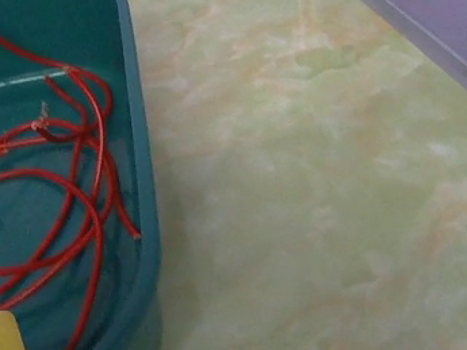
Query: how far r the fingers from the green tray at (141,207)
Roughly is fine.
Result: About 4 in from the green tray at (141,207).
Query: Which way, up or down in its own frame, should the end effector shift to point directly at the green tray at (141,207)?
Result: The gripper should go down.
